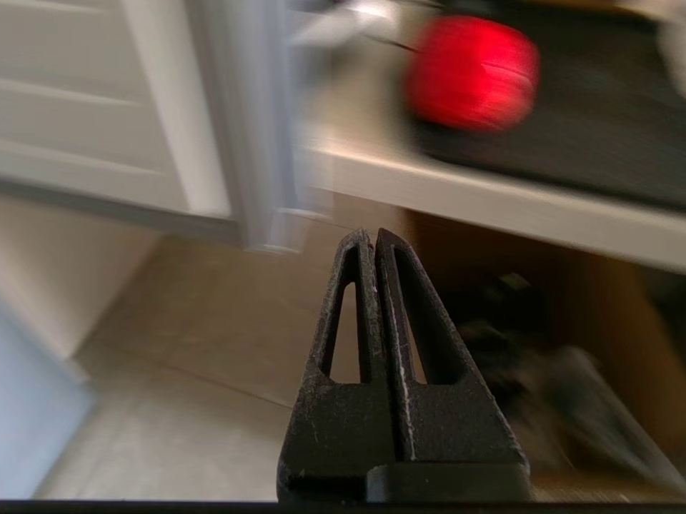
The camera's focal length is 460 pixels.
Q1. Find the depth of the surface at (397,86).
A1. 43.7 centimeters

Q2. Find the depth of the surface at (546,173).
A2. 35.0 centimeters

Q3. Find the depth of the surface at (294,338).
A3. 123.5 centimeters

